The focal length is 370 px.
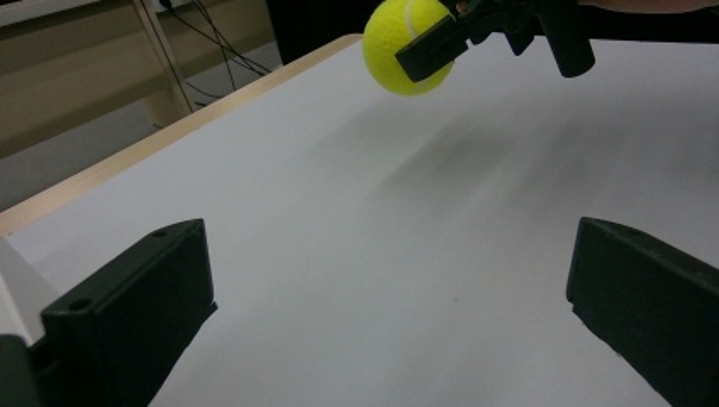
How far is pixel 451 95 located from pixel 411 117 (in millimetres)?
68

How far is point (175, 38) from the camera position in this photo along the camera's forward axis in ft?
5.420

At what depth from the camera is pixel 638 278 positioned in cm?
7.0

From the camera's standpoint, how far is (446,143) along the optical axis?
1.157ft

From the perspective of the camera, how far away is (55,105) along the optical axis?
1.432 metres

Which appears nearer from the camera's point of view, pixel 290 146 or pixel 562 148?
pixel 562 148

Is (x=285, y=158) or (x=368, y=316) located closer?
(x=368, y=316)

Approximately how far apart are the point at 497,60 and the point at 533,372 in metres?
0.429

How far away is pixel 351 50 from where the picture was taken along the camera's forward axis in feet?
1.934

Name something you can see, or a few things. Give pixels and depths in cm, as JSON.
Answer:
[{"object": "tennis ball", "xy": [402, 41], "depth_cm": 23.9}]

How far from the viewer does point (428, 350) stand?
200mm

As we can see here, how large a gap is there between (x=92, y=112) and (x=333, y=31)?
1076 millimetres

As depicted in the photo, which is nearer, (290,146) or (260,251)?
(260,251)

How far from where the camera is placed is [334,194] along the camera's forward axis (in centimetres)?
31.2

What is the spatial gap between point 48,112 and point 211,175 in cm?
156.3

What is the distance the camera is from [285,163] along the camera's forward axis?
0.357m

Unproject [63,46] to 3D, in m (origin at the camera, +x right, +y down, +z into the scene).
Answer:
(-1.108, -0.588, 1.366)

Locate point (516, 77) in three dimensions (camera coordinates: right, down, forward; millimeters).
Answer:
(192, -155, 449)
